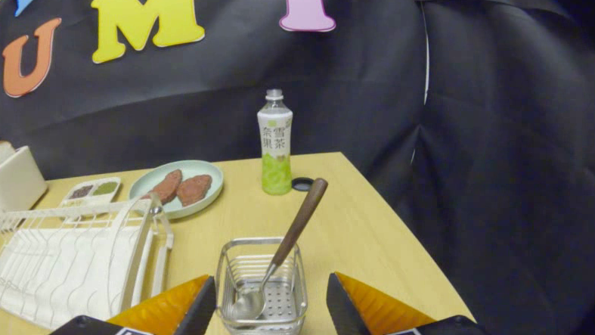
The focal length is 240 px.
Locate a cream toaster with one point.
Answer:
(9, 181)

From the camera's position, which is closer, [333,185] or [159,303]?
[159,303]

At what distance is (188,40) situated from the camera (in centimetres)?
53.6

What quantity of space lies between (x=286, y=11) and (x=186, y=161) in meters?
0.56

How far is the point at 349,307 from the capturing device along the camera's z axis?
0.327 ft

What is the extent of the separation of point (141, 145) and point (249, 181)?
39.0 centimetres

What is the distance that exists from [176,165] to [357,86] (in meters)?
0.59

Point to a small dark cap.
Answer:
[302,184]

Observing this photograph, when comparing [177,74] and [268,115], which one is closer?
[268,115]

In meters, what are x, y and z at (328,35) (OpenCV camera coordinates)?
(0.103, -0.457, 0.624)

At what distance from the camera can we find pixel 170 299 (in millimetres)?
96

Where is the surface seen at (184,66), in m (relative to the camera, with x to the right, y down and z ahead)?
(-0.301, -0.331, 0.568)

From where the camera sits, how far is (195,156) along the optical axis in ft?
2.26

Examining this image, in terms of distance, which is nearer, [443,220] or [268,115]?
[268,115]

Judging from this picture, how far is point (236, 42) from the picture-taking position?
57.6cm

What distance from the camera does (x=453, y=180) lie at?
67.3cm

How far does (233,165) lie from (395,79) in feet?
1.99

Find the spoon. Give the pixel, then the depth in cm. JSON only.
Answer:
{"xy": [279, 257], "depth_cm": 20.4}

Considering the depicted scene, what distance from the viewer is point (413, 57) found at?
2.260ft

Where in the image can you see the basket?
(262, 291)

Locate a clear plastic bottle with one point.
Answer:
(274, 143)

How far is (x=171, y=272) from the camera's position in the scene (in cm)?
26.8

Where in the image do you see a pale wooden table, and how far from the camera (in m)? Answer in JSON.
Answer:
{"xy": [358, 237], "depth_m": 0.358}
